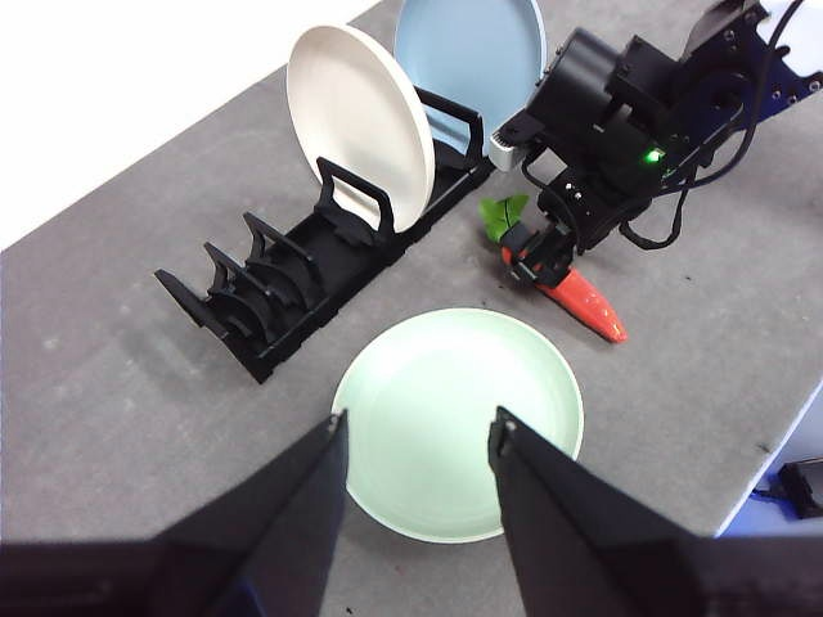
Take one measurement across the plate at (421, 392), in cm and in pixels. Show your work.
Real span ≈ 20.0 cm
Edge pixels: (365, 510), (539, 333)
Span in the image = √((539 - 365)² + (510 - 333)²) = 248 px
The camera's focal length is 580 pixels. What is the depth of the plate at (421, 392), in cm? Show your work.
Depth = focal length × real span / span in the image = 580 × 20.0 / 248 = 46.8 cm
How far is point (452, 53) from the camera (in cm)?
63.3
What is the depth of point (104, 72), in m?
0.710
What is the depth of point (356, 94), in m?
0.556
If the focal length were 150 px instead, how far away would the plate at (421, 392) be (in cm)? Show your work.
Depth = focal length × real span / span in the image = 150 × 20.0 / 248 = 12.1 cm
